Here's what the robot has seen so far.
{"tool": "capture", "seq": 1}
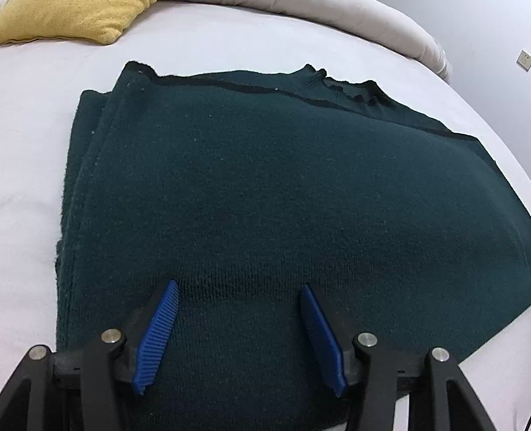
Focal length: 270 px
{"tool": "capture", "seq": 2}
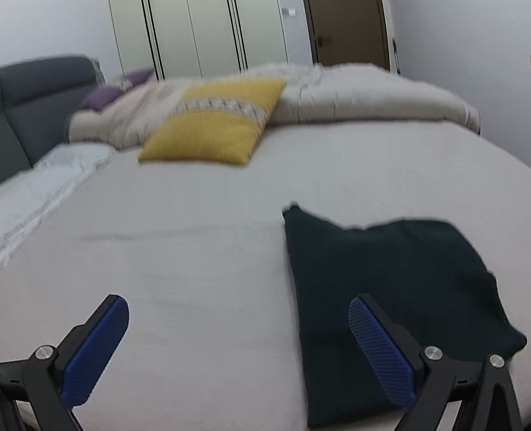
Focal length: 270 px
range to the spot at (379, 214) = 0.427 meters
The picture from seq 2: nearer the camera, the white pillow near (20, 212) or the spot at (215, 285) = the spot at (215, 285)
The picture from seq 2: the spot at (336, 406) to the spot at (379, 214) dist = 0.327 meters
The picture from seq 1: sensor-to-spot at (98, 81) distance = 0.201 meters
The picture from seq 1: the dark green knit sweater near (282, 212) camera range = 0.134 meters
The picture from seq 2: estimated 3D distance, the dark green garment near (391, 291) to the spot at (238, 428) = 0.196 meters
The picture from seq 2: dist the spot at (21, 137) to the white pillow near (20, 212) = 0.782 meters
